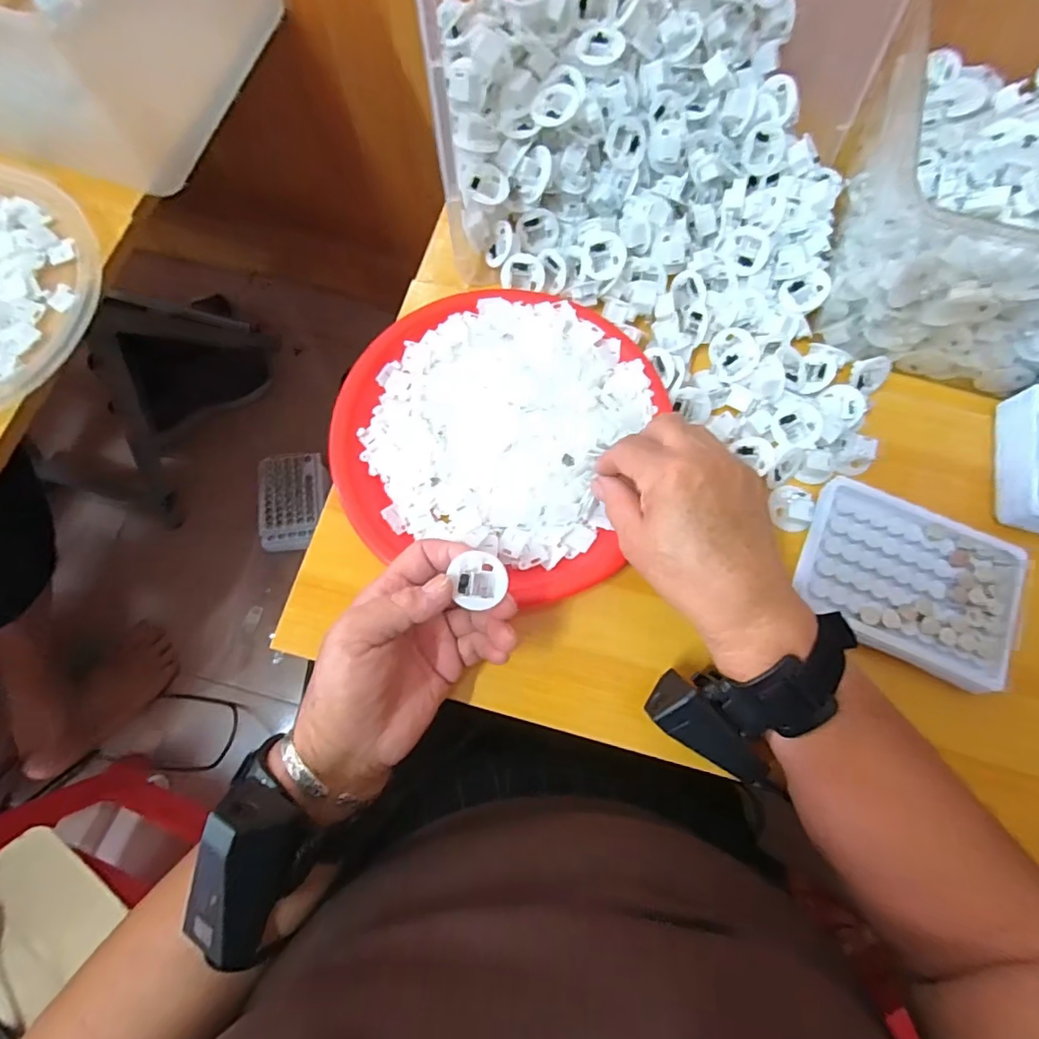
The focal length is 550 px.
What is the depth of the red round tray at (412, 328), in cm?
37.5
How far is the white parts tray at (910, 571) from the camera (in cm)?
35.4
